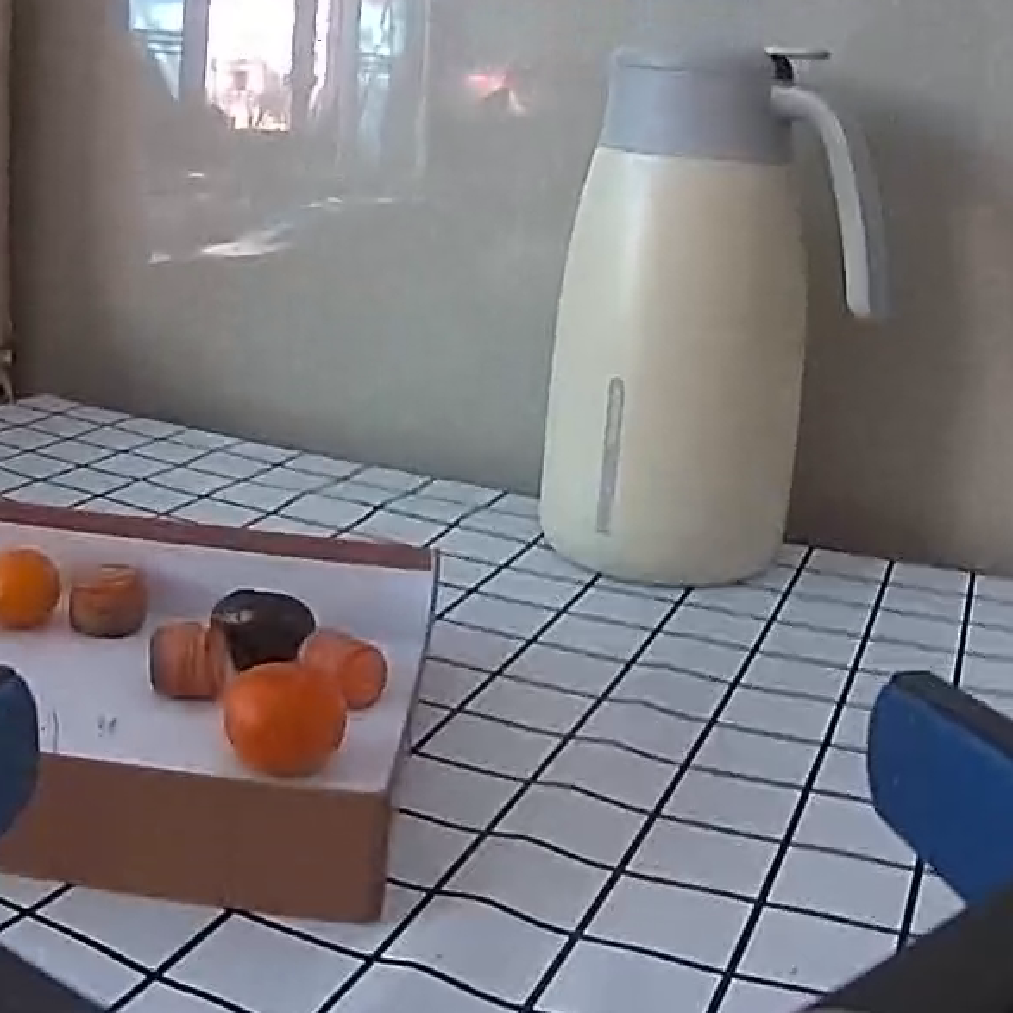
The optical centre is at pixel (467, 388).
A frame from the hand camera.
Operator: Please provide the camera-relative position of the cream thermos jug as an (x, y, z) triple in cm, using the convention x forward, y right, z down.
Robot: (63.7, 10.9, 0.6)
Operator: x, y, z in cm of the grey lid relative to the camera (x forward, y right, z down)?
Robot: (62.1, 12.2, -13.6)
